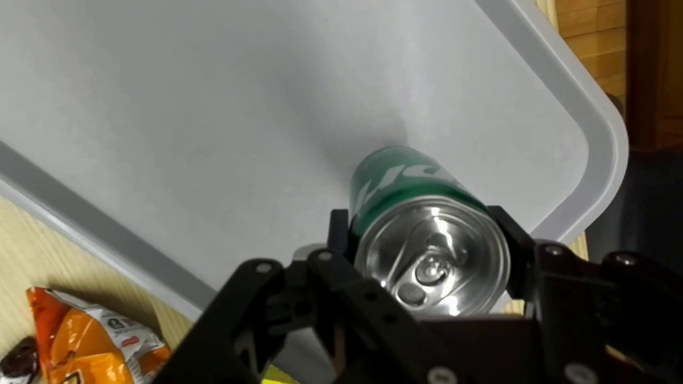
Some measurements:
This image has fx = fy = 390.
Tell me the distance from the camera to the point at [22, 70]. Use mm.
Approx. 231 millimetres

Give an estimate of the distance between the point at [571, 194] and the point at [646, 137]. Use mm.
Approx. 984 millimetres

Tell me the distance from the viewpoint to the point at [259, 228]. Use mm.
Approx. 275 millimetres

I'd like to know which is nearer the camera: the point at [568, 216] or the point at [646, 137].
The point at [568, 216]

